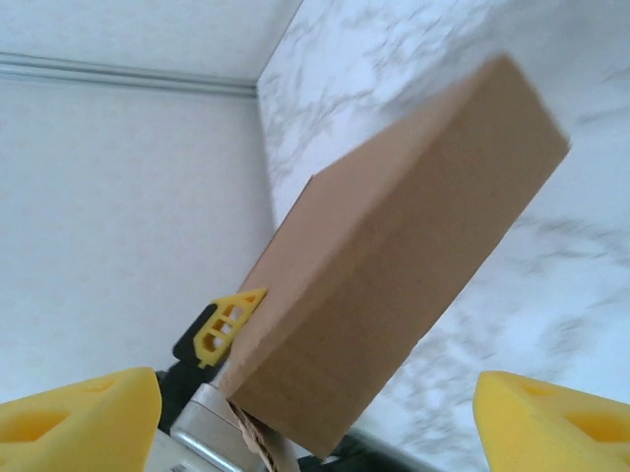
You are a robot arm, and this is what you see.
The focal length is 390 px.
planar gripper move to the cardboard at 390,230: 2.6 centimetres right / 1.6 centimetres up
range to the cardboard at 390,230: 14.1 centimetres
